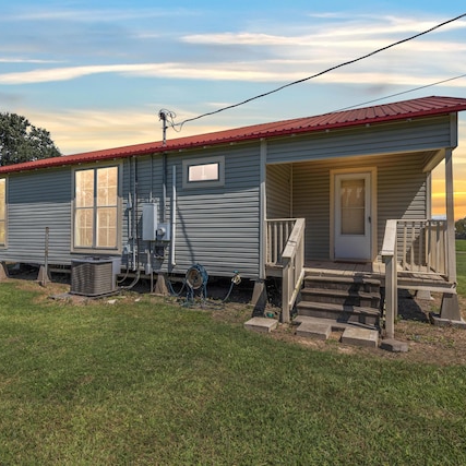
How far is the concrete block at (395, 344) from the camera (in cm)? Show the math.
Edge pixels: (380, 341), (408, 350)
True size ≈ 37.2 cm
Apparent size = √((408 − 380)² + (350 − 341)²) = 29 px
Focal length ≈ 340 px
Distance = focal length × true size ÷ apparent size = 340 × 37.2 ÷ 29 = 436.1 cm
